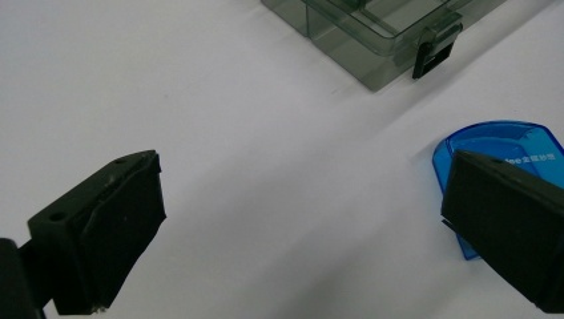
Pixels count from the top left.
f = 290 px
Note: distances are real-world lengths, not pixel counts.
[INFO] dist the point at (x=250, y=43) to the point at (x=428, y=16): 11.7 centimeters
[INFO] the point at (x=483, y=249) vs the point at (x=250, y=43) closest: The point at (x=483, y=249)
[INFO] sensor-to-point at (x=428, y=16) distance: 14.2 centimeters
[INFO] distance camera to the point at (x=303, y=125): 17.1 centimeters
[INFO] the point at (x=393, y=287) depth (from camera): 12.7 centimeters
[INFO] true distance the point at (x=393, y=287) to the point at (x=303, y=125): 9.6 centimeters
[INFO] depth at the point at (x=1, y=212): 16.6 centimeters
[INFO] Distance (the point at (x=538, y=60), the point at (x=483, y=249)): 16.4 centimeters
